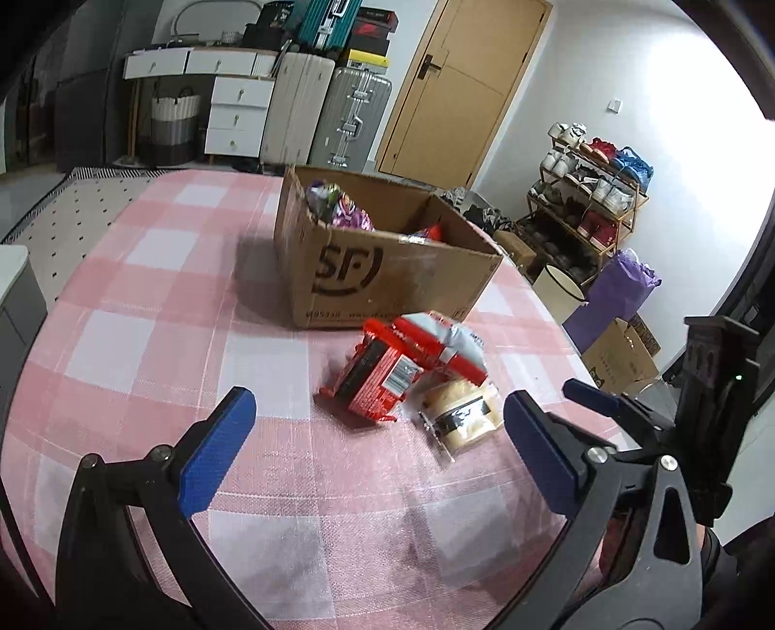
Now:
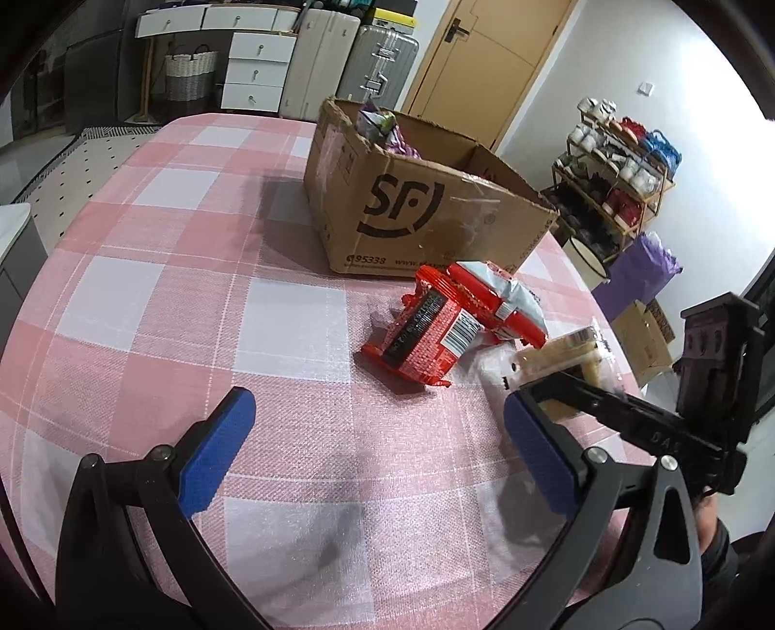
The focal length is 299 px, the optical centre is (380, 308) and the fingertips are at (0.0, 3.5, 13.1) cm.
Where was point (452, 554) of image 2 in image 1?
[406, 562]
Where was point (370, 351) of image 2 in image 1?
[325, 393]
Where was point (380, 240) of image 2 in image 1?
[333, 298]
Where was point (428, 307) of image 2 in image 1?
[371, 355]
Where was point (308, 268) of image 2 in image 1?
[275, 322]
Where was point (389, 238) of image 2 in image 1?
[340, 296]
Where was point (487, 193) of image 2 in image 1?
[423, 250]
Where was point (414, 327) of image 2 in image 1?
[359, 372]
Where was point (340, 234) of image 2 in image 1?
[299, 296]
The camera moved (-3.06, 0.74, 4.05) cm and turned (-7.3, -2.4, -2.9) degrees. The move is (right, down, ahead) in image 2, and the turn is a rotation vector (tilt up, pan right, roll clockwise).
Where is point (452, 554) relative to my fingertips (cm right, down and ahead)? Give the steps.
Match in image 1: (406, 562)
Lens distortion: too large to triangulate
Depth ~ 13.7 cm
Right of the camera ~ 4.6 cm
Down from the camera ~ 15.6 cm
Offset = (right, down, depth) - fingertips = (4.6, 15.6, 13.7) - (0.0, 3.5, 13.1) = (4.6, 12.1, 0.6) cm
Between the fingers? no
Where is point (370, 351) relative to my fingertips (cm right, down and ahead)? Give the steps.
Match in image 1: (325, 393)
Lens distortion: small
With the camera's turn undone = (325, 393) rotated by (7.3, 2.4, 2.9) degrees = (336, 350)
Disparity in x = 336 - 370 = -34 px
Pixels from centre = 336 - 380 = -44 px
Depth = (focal length * move right - pixels from centre * move ahead) / disparity = (299 * (-3.06) - (-44) * 4.05) / (-34) = (-914.94 - (-178.2)) / (-34) = -736.74 / (-34) = 21.7 cm
Right of the camera = (x - centre x) * depth / focal length = (370 - 380) * 21.7 / 299 = -0.7 cm
Down from the camera = (y - centre y) * depth / focal length = (351 - 308) * 21.7 / 299 = 3.1 cm
Offset = (right, down, depth) - fingertips = (-0.7, 3.1, 21.7) - (0.0, 3.5, 13.1) = (-0.7, -0.4, 8.6) cm
Between the fingers? no
